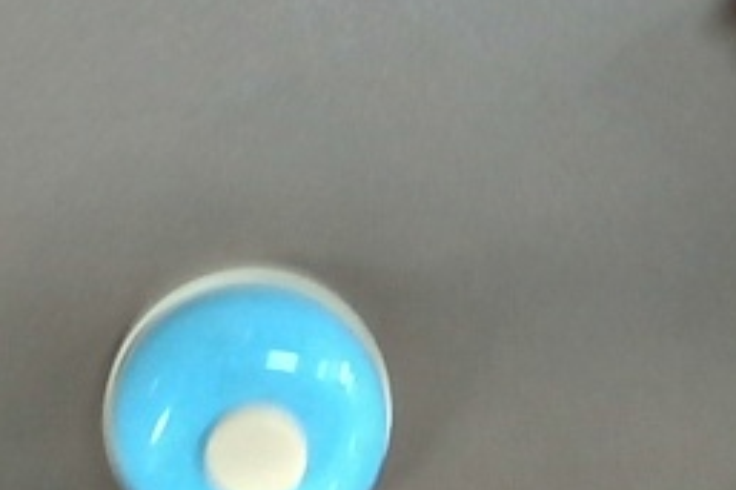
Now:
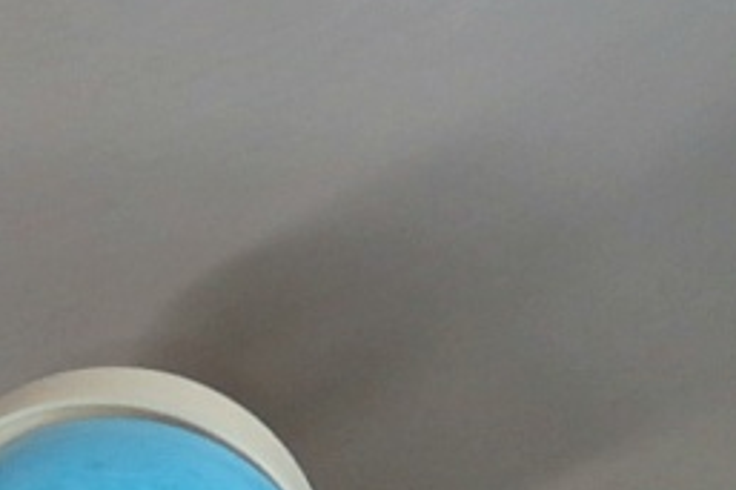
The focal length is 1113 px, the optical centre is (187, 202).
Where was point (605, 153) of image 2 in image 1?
[108, 232]
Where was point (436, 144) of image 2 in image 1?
out of view
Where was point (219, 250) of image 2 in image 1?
out of view
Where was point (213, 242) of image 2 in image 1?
out of view
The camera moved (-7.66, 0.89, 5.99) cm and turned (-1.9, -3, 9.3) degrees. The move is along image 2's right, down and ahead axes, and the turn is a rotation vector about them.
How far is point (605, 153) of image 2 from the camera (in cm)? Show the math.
Same point in image 1: (108, 232)
Lens distortion: small
Without the rotation = (108, 232) rotated by (1.9, 3, -9.3) degrees = (169, 203)
Disparity in x = 169 - 605 = -436 px
Pixels from centre = 169 - 187 = -18 px
Depth = (focal length × move right - pixels from centre × move ahead) / disparity = (1113 × (-7.66) - (-18) × 5.99) / (-436) = (-8525.58 - (-107.82)) / (-436) = -8417.76 / (-436) = 19.3 cm
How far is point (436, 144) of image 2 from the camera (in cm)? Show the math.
Same point in image 1: out of view, so can't triangulate
Depth ≈ 19.4 cm
